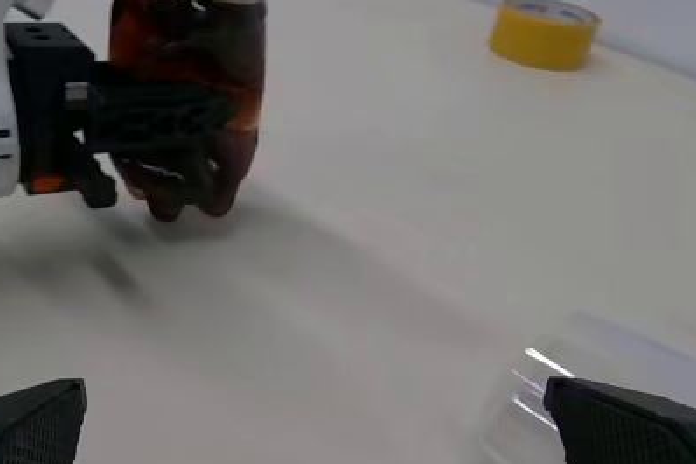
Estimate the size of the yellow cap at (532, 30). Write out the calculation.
Physical span ≈ 7.9 cm
Endpoints: (497, 21), (590, 45)
Apparent span = sqrt((590 - 497)^2 + (45 - 21)^2) = 96 px
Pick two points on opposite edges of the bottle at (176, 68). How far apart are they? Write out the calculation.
Physical span ≈ 6.2 cm
Endpoints: (125, 68), (263, 68)
Apparent span = 263 - 125 = 138 px
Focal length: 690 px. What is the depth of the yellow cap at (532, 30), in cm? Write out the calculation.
Distance = focal length * physical span / apparent span = 690 * 7.9 / 96 = 56.8 cm
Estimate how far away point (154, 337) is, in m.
0.287
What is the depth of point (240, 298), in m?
0.312
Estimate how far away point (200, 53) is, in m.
0.286
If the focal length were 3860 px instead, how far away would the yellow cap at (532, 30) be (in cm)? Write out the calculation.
Distance = focal length * physical span / apparent span = 3860 * 7.9 / 96 = 317.6 cm
